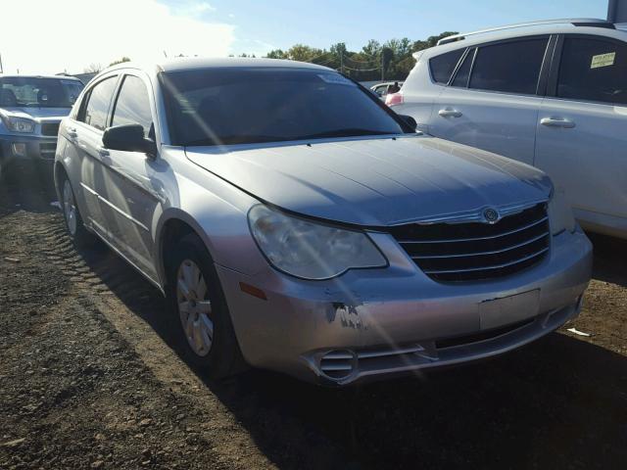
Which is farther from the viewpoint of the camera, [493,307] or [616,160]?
[616,160]

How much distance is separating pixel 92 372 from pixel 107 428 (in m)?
0.56

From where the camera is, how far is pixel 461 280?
7.96ft

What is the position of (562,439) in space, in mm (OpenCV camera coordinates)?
(1009, 827, 2438)

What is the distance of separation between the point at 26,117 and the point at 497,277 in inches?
338

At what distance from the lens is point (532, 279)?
100 inches

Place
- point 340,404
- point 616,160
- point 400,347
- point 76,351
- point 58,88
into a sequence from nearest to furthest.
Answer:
point 400,347 → point 340,404 → point 76,351 → point 616,160 → point 58,88

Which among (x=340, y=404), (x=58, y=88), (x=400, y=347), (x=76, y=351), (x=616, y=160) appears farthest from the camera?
(x=58, y=88)

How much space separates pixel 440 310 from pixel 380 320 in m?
0.24

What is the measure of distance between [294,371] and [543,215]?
55.4 inches

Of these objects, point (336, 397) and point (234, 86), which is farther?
point (234, 86)

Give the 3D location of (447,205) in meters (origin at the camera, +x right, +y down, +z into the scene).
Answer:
(0.56, -0.12, 2.52)

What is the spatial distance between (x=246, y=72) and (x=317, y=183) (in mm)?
1553

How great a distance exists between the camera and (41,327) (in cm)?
367

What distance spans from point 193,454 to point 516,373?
1.61 meters

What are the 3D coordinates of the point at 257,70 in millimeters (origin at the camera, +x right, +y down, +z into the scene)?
(-367, -1068, 3918)

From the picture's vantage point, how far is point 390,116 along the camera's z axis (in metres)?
4.15

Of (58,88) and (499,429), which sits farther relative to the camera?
(58,88)

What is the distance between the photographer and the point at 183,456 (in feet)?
7.84

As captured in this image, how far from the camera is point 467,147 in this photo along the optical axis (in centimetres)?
357

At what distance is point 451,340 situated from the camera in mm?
2439

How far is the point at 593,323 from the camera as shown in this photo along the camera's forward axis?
3.57 m

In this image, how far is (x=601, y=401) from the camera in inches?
107
